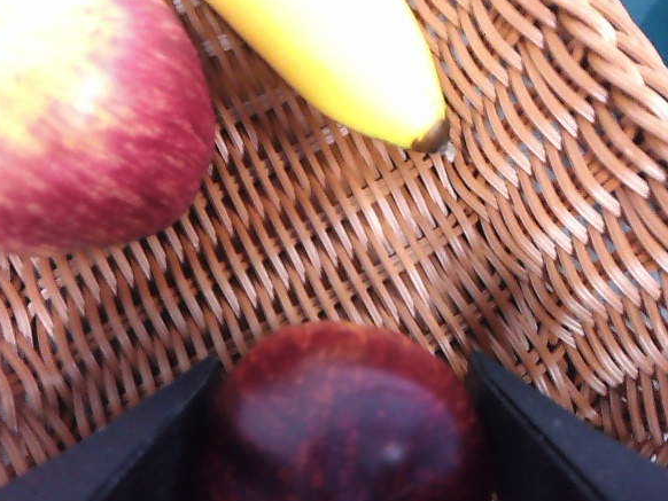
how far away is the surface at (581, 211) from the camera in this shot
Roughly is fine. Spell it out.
Five inches.
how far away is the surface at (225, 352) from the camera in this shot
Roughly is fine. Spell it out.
Six inches.
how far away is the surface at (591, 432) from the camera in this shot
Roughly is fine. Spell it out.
Three inches.
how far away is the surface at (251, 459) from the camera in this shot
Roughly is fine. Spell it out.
Four inches.
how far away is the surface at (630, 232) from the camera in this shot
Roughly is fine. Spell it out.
Five inches.
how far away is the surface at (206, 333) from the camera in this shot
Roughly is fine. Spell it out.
Six inches.
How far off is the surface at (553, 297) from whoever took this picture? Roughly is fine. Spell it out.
Six inches.
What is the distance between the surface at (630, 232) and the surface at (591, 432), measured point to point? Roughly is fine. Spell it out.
Two inches.
